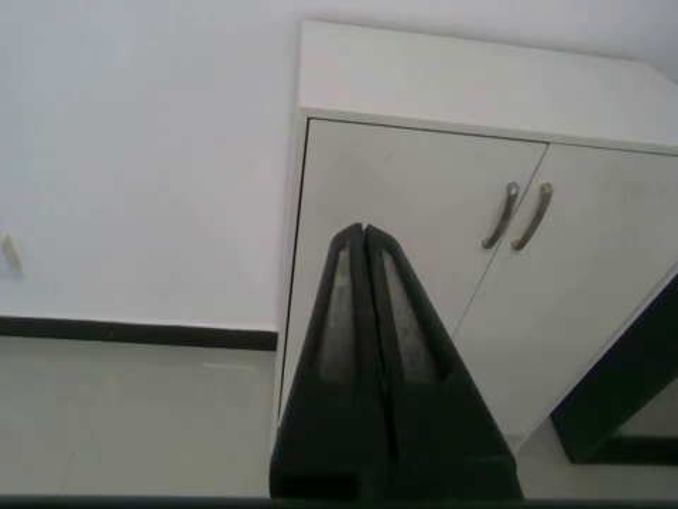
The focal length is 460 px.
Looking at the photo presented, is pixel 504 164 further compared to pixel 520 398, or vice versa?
pixel 520 398

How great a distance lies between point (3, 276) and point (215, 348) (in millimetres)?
488

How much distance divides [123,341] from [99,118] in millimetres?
590

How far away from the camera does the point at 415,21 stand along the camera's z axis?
67.8 cm

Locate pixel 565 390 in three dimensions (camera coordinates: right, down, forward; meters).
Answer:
(0.409, 0.246, 0.840)

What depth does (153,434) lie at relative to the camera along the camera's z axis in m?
0.99

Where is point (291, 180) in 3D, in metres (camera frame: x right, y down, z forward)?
(-0.048, -0.076, 0.469)

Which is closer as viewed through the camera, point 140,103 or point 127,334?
point 140,103

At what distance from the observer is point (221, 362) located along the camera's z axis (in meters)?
1.13

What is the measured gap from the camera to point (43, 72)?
0.69 metres

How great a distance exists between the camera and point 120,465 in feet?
3.07

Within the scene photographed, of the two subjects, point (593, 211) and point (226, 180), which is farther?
point (226, 180)

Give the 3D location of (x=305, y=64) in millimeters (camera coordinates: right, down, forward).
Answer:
(-37, -211, 514)

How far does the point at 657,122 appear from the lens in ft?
1.78

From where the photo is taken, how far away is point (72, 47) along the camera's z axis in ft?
2.21

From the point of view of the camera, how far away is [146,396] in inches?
41.06

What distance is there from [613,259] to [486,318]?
0.598 ft

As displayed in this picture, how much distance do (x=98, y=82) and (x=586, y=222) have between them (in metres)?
0.73

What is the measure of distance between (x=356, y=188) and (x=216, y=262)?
55.4 centimetres

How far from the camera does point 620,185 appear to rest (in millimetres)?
532

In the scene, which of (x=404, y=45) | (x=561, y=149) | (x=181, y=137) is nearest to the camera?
(x=561, y=149)

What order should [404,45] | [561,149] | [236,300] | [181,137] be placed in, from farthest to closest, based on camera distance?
[236,300]
[181,137]
[404,45]
[561,149]

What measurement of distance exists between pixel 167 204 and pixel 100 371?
1.582 ft
